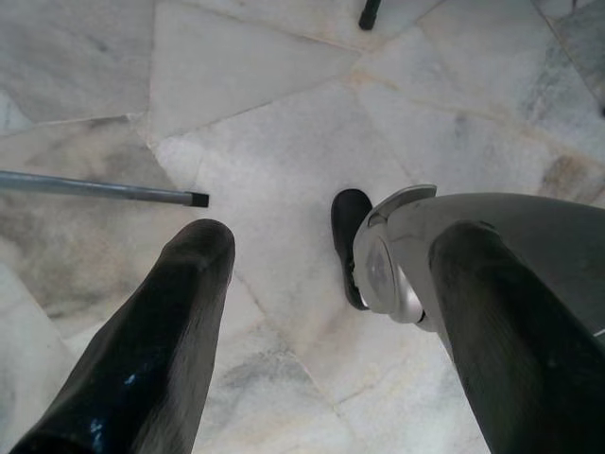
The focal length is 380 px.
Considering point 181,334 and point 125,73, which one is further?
point 125,73

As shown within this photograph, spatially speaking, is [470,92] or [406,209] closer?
[406,209]

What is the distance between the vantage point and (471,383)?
0.263 ft

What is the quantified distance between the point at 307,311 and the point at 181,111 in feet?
1.202

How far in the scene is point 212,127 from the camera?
1.918 feet

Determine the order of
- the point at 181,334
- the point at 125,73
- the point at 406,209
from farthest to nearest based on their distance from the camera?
the point at 125,73 > the point at 406,209 > the point at 181,334

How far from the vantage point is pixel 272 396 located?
2.003 feet

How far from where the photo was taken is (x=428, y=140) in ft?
1.932

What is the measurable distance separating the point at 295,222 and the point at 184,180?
7.22 inches

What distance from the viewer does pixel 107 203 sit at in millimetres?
588

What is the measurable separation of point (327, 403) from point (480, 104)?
52.8 centimetres

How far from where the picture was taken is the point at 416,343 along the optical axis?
60.4 cm

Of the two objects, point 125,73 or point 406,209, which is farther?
point 125,73

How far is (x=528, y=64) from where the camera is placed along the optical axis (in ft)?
1.912

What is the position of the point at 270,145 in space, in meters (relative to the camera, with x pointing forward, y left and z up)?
(0.587, 0.052, 0.127)

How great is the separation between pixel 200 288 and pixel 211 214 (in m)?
0.536

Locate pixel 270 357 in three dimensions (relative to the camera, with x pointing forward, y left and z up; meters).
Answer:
(0.606, 0.053, -0.207)

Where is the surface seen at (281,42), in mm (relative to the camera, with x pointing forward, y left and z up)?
(578, 35, 282)

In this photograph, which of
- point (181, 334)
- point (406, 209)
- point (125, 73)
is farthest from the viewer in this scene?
point (125, 73)

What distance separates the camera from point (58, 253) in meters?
0.593

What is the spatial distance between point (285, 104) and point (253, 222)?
0.188 m

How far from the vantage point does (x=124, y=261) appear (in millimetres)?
593

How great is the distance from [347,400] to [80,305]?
45.1cm
